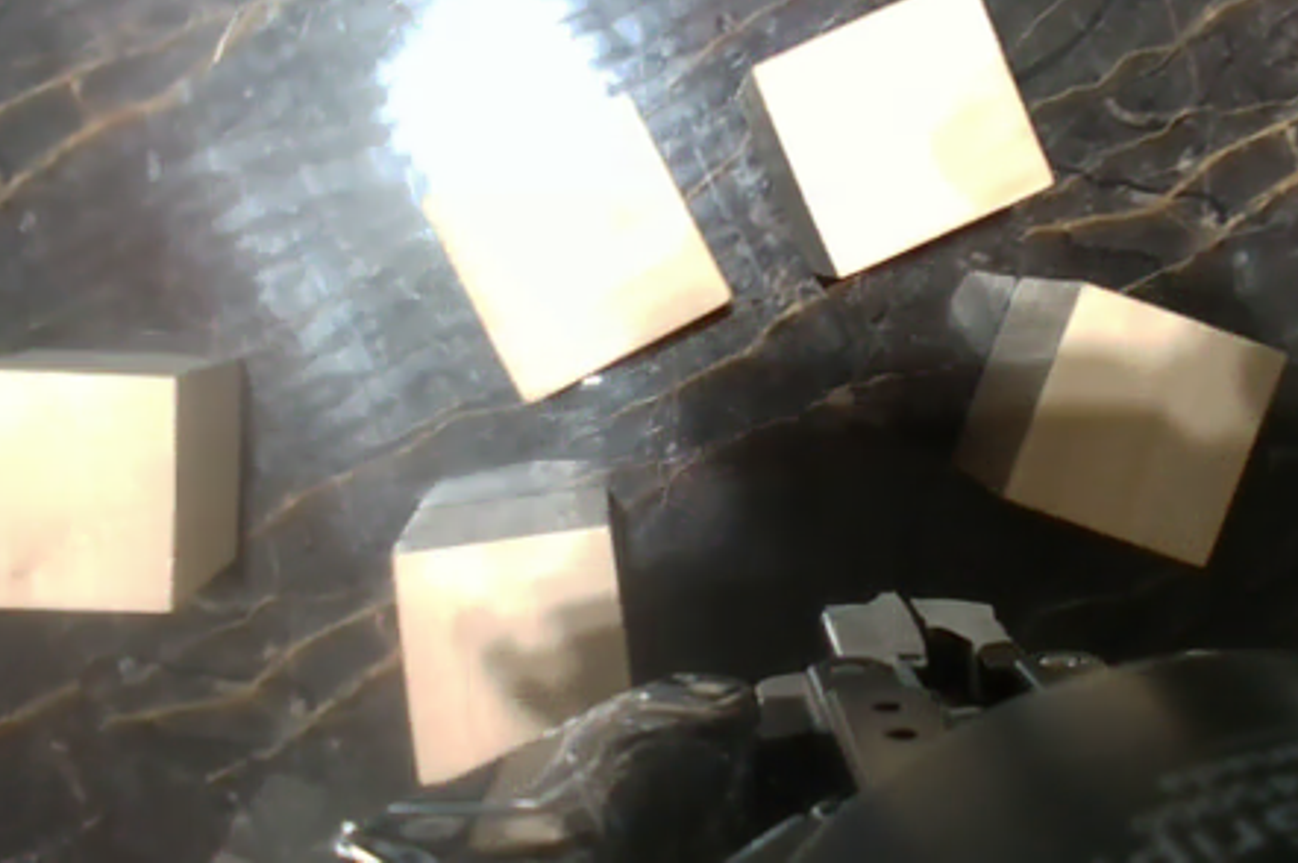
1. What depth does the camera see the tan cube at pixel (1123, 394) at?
approximately 28.7 cm
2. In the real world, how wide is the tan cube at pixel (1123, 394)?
approximately 6.1 cm
